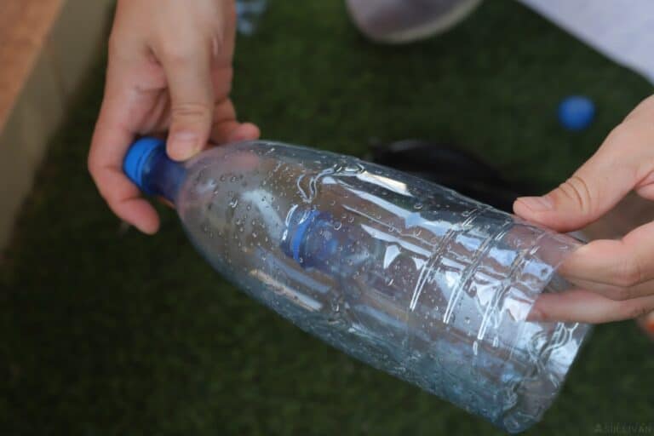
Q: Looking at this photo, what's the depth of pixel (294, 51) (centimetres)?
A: 93.8
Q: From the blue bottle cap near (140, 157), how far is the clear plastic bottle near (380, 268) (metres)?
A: 0.149
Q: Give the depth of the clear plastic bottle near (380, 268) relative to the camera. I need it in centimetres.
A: 60.7
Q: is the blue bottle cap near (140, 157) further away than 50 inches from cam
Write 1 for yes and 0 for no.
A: 0
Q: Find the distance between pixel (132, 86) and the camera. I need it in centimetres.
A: 63.9
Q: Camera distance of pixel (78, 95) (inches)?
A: 35.9
